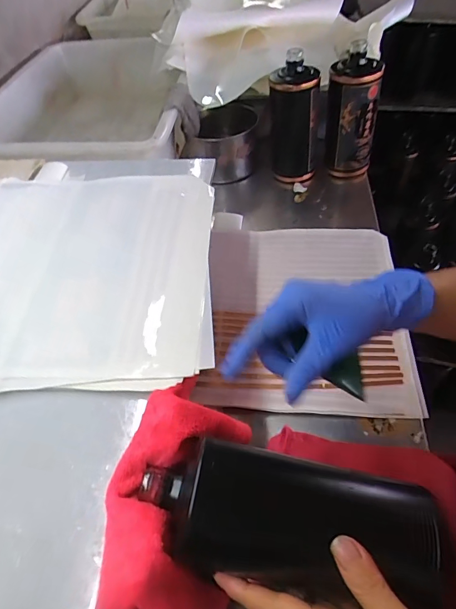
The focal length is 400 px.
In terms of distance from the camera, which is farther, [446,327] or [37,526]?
[446,327]

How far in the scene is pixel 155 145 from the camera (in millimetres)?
585

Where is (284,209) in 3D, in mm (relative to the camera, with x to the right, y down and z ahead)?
(95, -160, 663)

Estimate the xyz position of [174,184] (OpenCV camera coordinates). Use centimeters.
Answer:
(-7.0, -15.7, 51.8)

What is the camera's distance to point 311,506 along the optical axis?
0.27m

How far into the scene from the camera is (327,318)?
0.29 metres

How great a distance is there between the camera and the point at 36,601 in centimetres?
25.2

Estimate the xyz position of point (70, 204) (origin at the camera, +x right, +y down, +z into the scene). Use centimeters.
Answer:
(-20.2, -12.8, 50.8)

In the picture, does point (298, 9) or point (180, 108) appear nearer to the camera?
point (180, 108)

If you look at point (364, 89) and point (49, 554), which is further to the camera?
point (364, 89)

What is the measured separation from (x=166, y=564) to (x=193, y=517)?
2.9 cm

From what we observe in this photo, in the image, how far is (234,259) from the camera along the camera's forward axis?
1.919 feet

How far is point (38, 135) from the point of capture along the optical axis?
0.79m

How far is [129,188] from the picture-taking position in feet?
1.69

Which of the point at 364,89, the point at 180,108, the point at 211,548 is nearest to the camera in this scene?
the point at 211,548

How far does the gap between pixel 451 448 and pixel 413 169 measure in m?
0.69

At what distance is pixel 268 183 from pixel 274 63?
241 millimetres

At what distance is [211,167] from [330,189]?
0.883 ft

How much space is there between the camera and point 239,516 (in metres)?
0.26

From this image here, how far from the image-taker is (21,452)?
0.32m

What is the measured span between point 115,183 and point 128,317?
203 mm

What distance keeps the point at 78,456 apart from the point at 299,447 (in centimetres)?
19.2

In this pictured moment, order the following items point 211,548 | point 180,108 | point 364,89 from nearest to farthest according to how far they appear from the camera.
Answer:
point 211,548 → point 364,89 → point 180,108
